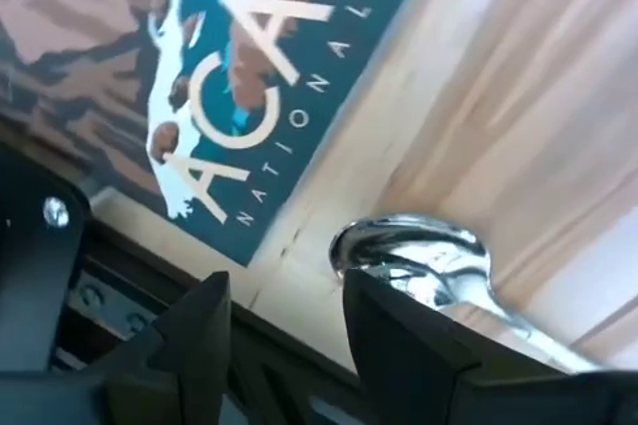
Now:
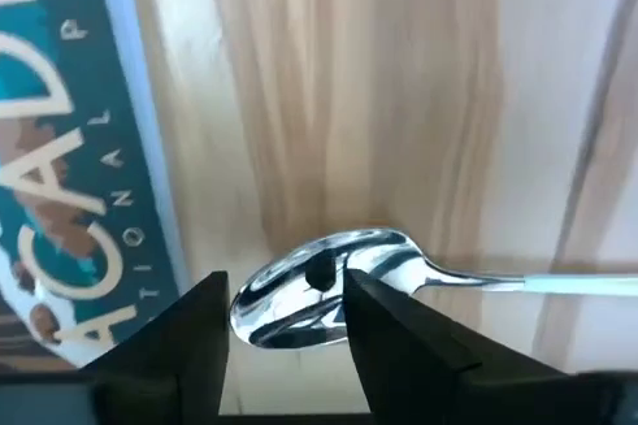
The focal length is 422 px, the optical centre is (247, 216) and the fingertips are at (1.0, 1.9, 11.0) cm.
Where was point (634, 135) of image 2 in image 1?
out of view
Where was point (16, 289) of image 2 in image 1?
[165, 98]
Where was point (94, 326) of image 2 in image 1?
[202, 168]
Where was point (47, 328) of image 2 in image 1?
[163, 145]
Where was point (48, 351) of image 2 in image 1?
[149, 165]
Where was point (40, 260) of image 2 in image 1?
[205, 88]
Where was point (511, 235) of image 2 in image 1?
[561, 305]
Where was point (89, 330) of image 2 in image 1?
[195, 168]
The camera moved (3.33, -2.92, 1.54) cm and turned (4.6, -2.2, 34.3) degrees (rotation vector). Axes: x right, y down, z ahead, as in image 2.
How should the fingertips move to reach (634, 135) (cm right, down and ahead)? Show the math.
In image 1: out of view, so can't triangulate
Depth ≈ 9.5 cm
Right of the camera ≈ 8.9 cm
Down from the camera ≈ -1.8 cm
From the fingertips = (right, down, depth) - fingertips = (8.9, -1.8, 9.5) - (1.0, 1.9, 11.0) = (7.9, -3.7, -1.5) cm
If I closed now, would that point be between the fingertips? no
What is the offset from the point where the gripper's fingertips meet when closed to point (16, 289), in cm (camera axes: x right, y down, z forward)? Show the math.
In image 1: (165, 98)
Lens distortion: small
Corrected for the turn = (165, 98) rotated by (-4.6, 2.2, -34.3) degrees = (141, 193)
Disparity in x = 141 - 16 = 125 px
Pixels from centre = 141 - 247 = -106 px
Depth = (focal length * move right - pixels from centre * move ahead) / disparity = (422 * 3.33 - (-106) * 1.54) / 125 = (1405.26 - (-163.24)) / 125 = 1568.5 / 125 = 12.5 cm
Right of the camera = (x - centre x) * depth / focal length = (16 - 247) * 12.5 / 422 = -6.8 cm
Down from the camera = (y - centre y) * depth / focal length = (289 - 216) * 12.5 / 422 = 2.2 cm
From the fingertips = (right, down, depth) - fingertips = (-6.8, 2.2, 12.5) - (1.0, 1.9, 11.0) = (-7.8, 0.3, 1.5) cm
If I closed now, would that point be between the fingertips? no
